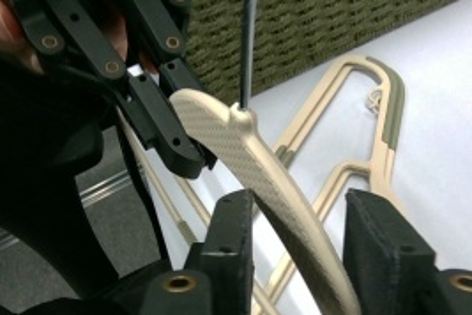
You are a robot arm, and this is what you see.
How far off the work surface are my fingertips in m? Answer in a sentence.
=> The fingertips are 0.125 m off the work surface.
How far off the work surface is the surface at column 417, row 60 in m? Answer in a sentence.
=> Relative to the work surface, the height of the surface at column 417, row 60 is 0.000 m.
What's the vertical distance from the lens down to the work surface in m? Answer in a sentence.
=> The camera is 0.214 m above the work surface.
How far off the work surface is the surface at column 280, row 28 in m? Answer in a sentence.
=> Relative to the work surface, the height of the surface at column 280, row 28 is 0.053 m.
